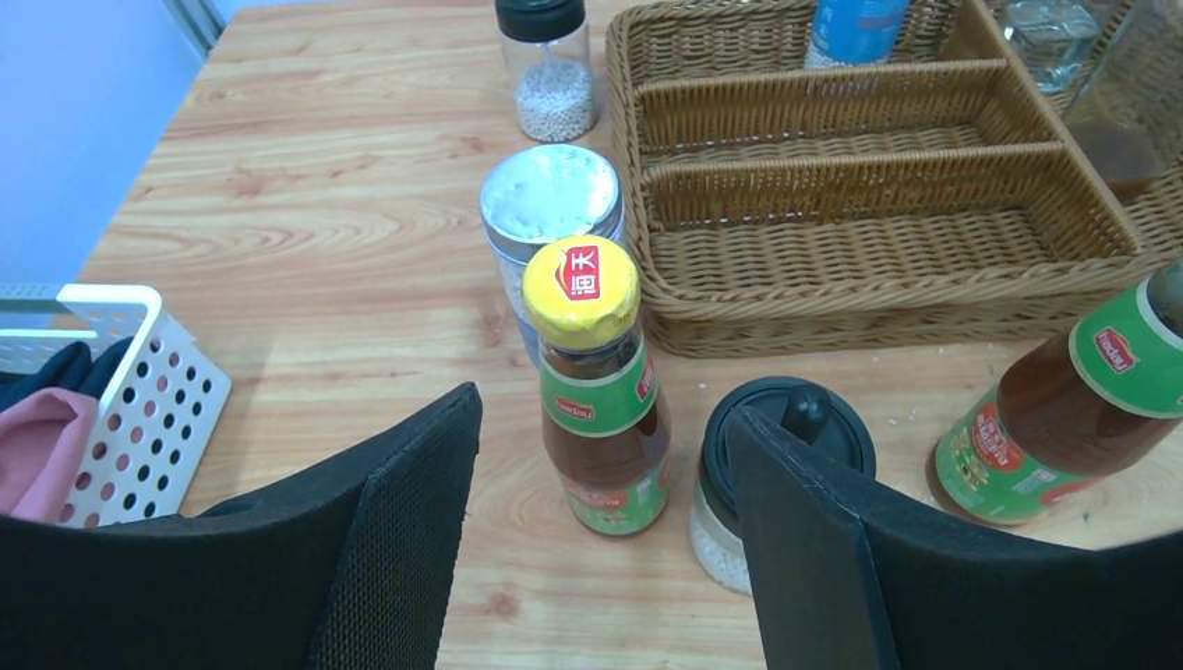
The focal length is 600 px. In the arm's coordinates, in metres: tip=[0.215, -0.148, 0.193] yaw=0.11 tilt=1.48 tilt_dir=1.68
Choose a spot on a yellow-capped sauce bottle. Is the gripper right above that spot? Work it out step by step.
Yellow-capped sauce bottle: at (600, 398)
Going straight down, the gripper lands at: (625, 588)
Gap right in the picture: about -0.003 m
Gap up in the picture: about 0.024 m
Picture right, in the arm's axes = (cos(yaw), sin(yaw)) = (cos(0.11), sin(0.11)) = (0.994, 0.110)
Picture up, in the arm's axes = (-sin(yaw), cos(yaw)) = (-0.110, 0.994)
Move = gap right * picture right + gap up * picture up = -0.003 * (0.994, 0.110) + 0.024 * (-0.110, 0.994) = (-0.006, 0.024) m
Target = tip + move = (0.215, -0.148) + (-0.006, 0.024) = (0.209, -0.124) m
Length of the move = sqrt((-0.006)^2 + 0.024^2) = 0.025 m
Lined up (within 0.02 m)? 0.025 >= 0.02, so no
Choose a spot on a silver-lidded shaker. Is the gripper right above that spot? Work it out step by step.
Silver-lidded shaker: at (551, 210)
Going straight down, the gripper lands at: (625, 588)
Gap right in the picture: about -0.023 m
Gap up in the picture: about 0.106 m
Picture right, in the arm's axes = (cos(yaw), sin(yaw)) = (cos(0.11), sin(0.11)) = (0.994, 0.110)
Picture up, in the arm's axes = (-sin(yaw), cos(yaw)) = (-0.110, 0.994)
Move = gap right * picture right + gap up * picture up = -0.023 * (0.994, 0.110) + 0.106 * (-0.110, 0.994) = (-0.035, 0.103) m
Target = tip + move = (0.215, -0.148) + (-0.035, 0.103) = (0.180, -0.045) m
Length of the move = sqrt((-0.035)^2 + 0.103^2) = 0.109 m
Lined up (within 0.02 m)? 0.109 >= 0.02, so no
